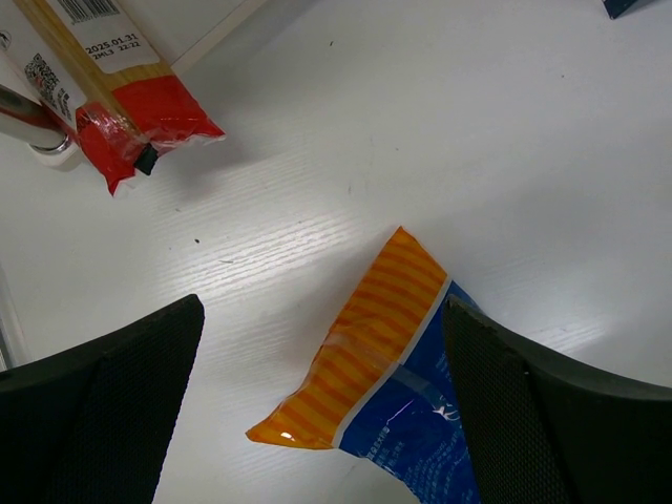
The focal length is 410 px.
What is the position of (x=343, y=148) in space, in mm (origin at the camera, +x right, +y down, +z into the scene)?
(6, -87, 335)

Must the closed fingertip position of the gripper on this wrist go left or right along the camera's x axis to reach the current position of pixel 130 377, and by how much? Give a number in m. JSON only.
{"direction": "left", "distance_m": 0.043}

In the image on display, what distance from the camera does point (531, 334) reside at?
1.101ft

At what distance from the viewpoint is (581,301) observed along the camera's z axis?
33.7cm

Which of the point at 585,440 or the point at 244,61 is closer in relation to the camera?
the point at 585,440

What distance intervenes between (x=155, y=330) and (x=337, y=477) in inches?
10.87

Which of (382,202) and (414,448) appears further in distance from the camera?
(382,202)

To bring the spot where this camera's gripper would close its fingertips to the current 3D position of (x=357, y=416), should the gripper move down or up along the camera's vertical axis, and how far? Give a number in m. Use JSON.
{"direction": "down", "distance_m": 0.076}

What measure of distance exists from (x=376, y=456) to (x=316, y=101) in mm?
263

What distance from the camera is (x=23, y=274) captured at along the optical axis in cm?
32.8

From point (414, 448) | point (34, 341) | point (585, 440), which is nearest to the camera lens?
point (585, 440)

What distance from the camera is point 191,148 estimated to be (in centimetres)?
33.2

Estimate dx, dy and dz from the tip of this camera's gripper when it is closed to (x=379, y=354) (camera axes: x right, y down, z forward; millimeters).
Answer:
(34, 46, 114)

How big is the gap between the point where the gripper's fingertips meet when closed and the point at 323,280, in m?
0.18

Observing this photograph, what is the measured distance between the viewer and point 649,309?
0.34m

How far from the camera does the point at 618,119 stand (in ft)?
1.12

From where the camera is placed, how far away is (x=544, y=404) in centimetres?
7.3

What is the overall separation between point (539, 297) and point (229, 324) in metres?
0.25

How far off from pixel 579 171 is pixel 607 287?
98 millimetres

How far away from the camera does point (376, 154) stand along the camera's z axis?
0.34 meters

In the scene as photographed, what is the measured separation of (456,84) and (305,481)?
0.35 metres

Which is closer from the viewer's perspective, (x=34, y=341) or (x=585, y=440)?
(x=585, y=440)

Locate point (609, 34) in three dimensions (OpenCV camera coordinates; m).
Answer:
(0.229, -0.185, 0.341)

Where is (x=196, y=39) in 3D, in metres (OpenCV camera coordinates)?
(-0.091, -0.141, 0.267)

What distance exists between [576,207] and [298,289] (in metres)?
0.24

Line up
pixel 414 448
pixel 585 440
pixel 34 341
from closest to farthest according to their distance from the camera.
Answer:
pixel 585 440 → pixel 414 448 → pixel 34 341

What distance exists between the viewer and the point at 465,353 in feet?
0.38
